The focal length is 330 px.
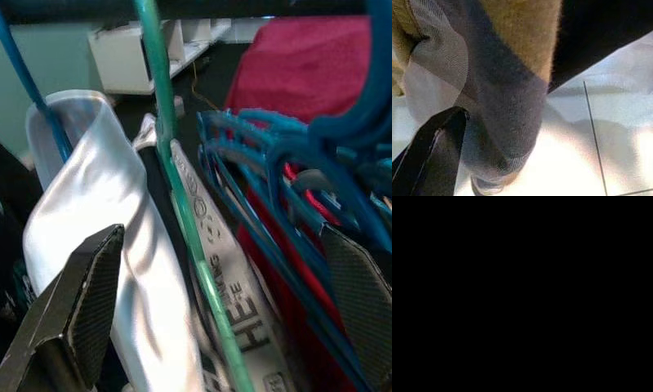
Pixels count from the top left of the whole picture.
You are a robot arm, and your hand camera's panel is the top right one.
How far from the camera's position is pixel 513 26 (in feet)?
0.208

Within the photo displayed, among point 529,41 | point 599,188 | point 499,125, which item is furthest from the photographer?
point 599,188

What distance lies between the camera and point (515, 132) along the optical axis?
3.73 inches

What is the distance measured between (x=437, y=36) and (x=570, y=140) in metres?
0.607

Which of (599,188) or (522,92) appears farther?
(599,188)

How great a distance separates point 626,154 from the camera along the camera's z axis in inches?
28.74

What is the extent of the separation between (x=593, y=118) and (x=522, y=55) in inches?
27.24

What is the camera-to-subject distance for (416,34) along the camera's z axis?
0.137m

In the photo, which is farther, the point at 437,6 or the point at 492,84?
the point at 437,6

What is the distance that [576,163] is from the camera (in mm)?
703

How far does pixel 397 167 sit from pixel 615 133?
702 millimetres

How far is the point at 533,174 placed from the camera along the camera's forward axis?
68.0 cm

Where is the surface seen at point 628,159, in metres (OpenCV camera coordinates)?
(0.235, 0.136, 0.728)

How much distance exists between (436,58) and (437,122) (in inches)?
2.19

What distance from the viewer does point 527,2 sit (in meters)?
0.061

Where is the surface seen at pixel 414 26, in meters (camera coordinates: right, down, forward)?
(-0.044, -0.029, 0.135)

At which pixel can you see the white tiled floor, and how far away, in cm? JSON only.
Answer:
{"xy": [560, 179], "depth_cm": 68.8}

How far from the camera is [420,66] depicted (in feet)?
0.491
